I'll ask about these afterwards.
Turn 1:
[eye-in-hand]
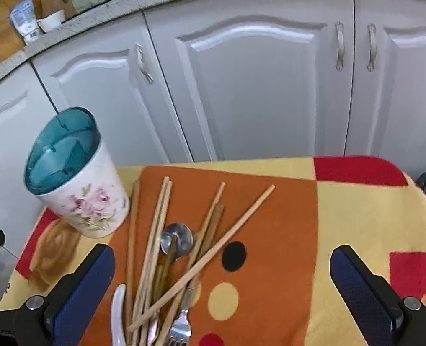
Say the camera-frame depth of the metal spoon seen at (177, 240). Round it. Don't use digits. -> Twenty-nine centimetres
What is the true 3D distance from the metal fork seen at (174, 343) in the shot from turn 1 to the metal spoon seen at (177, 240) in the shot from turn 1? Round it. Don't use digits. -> Twelve centimetres
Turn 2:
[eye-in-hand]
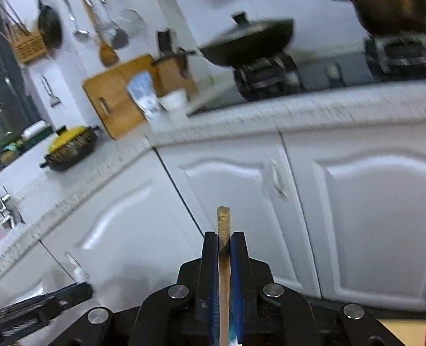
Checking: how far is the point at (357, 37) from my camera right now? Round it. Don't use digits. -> Seventy-four centimetres
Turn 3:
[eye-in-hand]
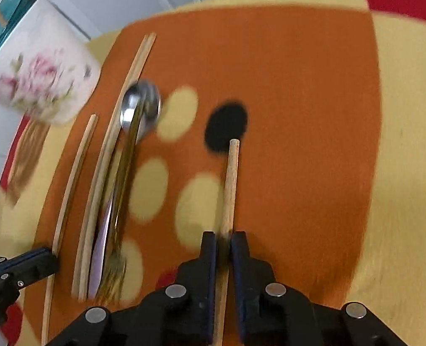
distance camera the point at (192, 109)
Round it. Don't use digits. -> Seventeen centimetres
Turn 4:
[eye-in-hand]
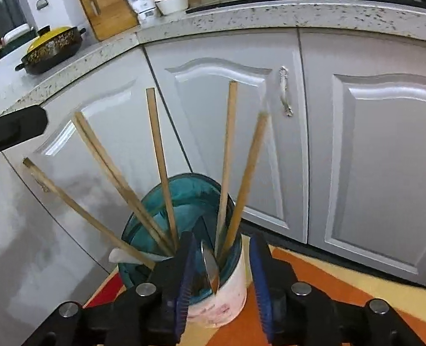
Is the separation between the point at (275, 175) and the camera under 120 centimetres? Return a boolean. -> True
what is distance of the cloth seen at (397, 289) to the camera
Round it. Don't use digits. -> Twenty-two centimetres
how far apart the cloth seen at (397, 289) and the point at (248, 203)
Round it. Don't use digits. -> Sixty-four centimetres
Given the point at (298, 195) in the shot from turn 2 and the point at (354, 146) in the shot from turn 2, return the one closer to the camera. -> The point at (354, 146) in the shot from turn 2
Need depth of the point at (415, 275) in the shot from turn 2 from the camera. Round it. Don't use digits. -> Fifty centimetres
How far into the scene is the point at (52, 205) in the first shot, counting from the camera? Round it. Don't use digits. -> Twenty-six centimetres
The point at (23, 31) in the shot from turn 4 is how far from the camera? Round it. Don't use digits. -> Seventy-five centimetres
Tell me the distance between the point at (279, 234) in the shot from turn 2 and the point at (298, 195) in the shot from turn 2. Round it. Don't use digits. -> Eighteen centimetres
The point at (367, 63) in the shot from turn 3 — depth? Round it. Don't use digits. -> Thirteen centimetres
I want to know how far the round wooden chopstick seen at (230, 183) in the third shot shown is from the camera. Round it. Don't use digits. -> Fourteen centimetres
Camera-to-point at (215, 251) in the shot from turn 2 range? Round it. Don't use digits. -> Ten centimetres
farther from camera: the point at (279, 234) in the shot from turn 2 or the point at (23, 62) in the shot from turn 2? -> The point at (23, 62) in the shot from turn 2
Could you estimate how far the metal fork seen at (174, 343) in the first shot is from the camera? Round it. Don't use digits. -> Twenty-one centimetres
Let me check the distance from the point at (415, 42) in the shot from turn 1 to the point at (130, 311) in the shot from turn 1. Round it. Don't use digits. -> Sixty-eight centimetres
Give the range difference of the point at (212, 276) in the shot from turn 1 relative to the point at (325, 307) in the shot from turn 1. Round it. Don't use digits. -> Five centimetres
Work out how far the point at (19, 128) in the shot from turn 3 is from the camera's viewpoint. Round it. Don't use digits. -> Thirty-one centimetres
